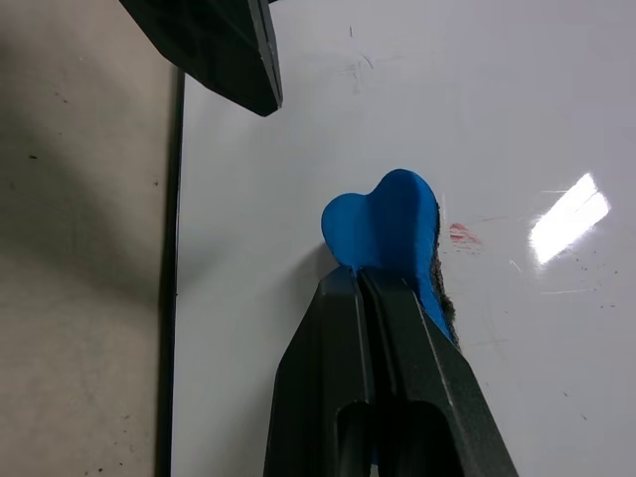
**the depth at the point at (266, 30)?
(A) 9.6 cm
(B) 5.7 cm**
A

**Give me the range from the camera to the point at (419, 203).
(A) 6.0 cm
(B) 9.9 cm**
B

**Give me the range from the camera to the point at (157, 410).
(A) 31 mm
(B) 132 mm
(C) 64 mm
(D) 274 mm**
B

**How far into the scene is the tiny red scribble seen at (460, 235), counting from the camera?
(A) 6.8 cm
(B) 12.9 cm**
B

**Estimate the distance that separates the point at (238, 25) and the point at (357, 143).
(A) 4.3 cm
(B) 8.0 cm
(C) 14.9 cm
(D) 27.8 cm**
B

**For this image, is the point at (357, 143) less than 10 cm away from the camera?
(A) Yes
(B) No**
B

